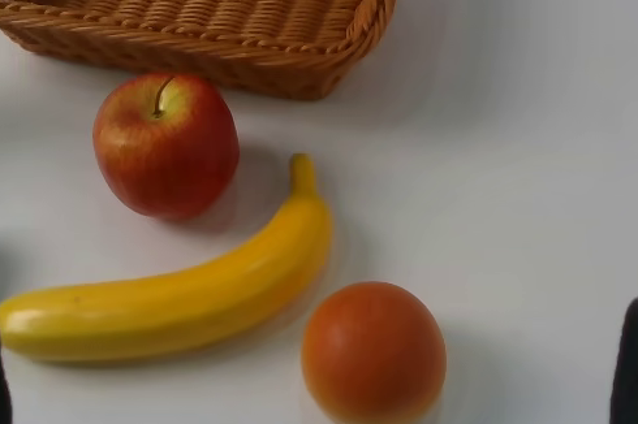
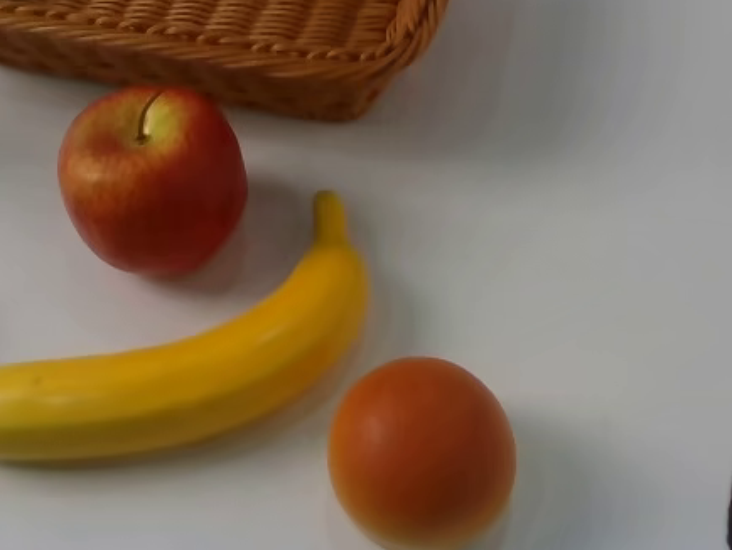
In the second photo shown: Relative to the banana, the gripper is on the right.
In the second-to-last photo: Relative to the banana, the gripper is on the right.
